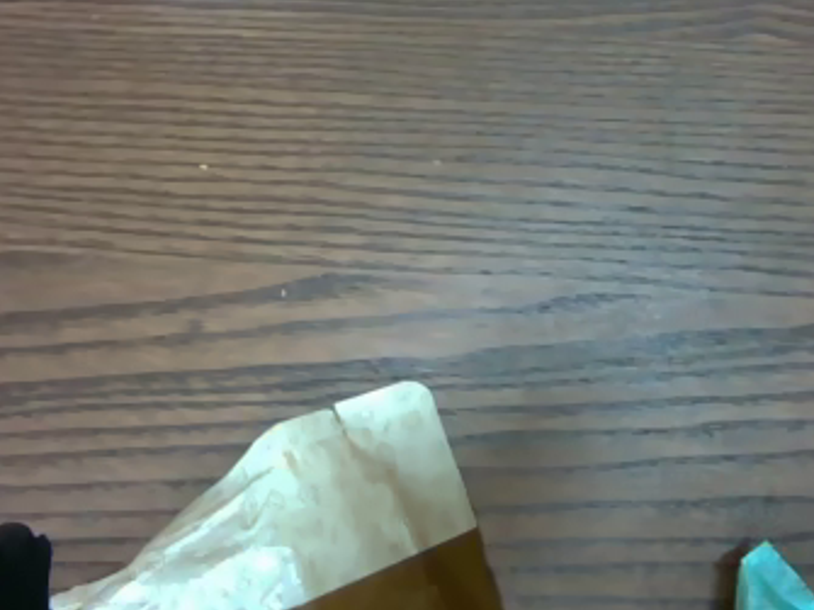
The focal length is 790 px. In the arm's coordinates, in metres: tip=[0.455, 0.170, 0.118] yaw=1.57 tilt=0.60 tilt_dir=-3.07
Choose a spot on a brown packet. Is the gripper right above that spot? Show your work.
Brown packet: pixel (307, 608)
Going straight down, the gripper lands at: (493, 485)
Gap right in the picture ≈ -0.045 m
Gap up in the picture ≈ -0.028 m
Picture right, in the arm's axes = (cos(yaw), sin(yaw)) = (cos(1.57), sin(1.57)) = (0.001, 1.000)
Picture up, in the arm's axes = (-sin(yaw), cos(yaw)) = (-1.000, 0.001)
Move = gap right × picture right + gap up × picture up = -0.045 × (0.001, 1.000) + (-0.028) × (-1.000, 0.001) = (0.028, -0.045) m
Goal = tip + move = (0.455, 0.170) + (0.028, -0.045) = (0.483, 0.125) m
Distance to move = √(0.028² + (-0.045)²) = 0.053 m
Lined up (within 0.02 m)? 0.053 ≥ 0.02, so no
